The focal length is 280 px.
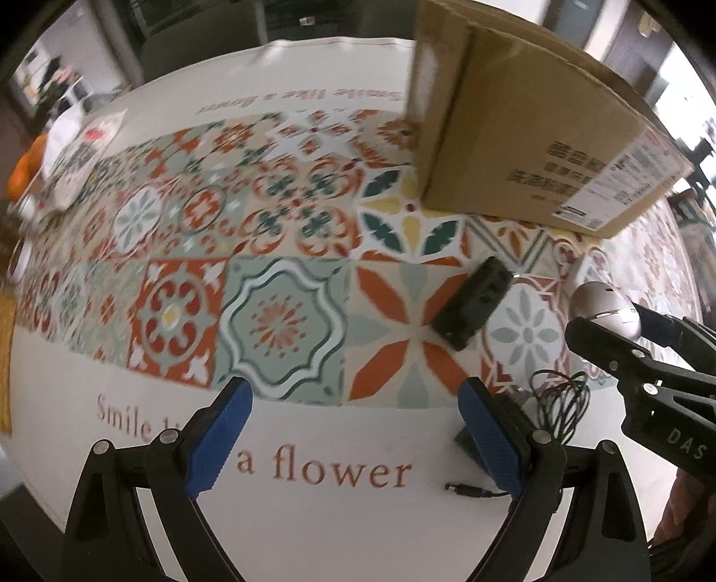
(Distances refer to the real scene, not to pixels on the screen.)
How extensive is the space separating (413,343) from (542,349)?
10.7 centimetres

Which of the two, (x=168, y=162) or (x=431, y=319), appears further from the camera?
(x=168, y=162)

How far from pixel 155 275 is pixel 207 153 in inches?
5.69

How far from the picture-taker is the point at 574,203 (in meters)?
0.163

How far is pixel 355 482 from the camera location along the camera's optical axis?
0.152 meters

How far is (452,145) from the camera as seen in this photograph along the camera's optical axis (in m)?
0.137

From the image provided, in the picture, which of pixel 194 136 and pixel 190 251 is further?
pixel 194 136

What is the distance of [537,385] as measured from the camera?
168 millimetres

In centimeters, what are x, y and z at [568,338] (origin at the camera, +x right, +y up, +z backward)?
(11.4, -1.8, -11.4)

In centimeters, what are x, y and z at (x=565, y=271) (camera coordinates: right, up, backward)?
(19.1, 3.0, -19.5)

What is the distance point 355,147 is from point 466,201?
4.62 inches

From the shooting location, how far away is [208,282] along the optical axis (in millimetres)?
191

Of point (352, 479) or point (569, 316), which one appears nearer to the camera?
point (569, 316)

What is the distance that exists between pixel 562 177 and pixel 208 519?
363 mm

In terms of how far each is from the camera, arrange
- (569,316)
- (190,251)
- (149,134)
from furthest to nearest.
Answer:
1. (149,134)
2. (190,251)
3. (569,316)

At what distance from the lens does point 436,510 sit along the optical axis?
144mm

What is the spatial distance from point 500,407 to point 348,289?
0.418 feet

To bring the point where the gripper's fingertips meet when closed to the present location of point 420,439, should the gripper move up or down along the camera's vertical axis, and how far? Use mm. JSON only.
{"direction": "down", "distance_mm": 53}

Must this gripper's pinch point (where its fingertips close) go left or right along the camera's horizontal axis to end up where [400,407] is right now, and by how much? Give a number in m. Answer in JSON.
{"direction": "right", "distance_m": 0.029}

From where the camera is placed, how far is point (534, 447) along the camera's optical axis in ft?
0.203

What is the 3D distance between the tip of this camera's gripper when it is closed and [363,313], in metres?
0.061

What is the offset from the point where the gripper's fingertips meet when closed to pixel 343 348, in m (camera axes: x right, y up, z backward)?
(-0.008, 0.006, -0.047)

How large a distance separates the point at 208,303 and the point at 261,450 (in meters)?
0.112

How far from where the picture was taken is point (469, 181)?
167 mm

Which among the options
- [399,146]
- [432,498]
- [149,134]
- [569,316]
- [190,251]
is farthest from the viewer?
[149,134]

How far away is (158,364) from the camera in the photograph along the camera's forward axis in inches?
6.78

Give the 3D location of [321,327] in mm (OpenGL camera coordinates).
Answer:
(-22, -15, -181)
